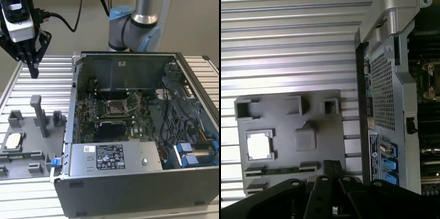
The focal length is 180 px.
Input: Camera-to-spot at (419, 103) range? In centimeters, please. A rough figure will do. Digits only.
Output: 37
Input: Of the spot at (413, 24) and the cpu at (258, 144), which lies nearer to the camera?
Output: spot at (413, 24)
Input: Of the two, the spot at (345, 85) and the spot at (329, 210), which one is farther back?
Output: spot at (345, 85)
